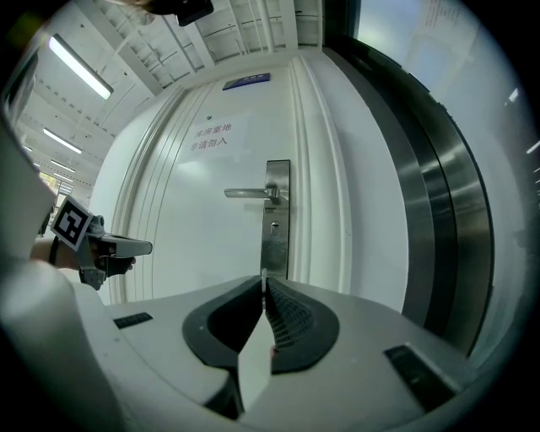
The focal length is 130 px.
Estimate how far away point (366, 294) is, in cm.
22.1
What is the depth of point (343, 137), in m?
0.318
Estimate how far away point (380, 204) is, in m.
0.262
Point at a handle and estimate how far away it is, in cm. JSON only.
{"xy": [271, 192], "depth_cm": 28.7}
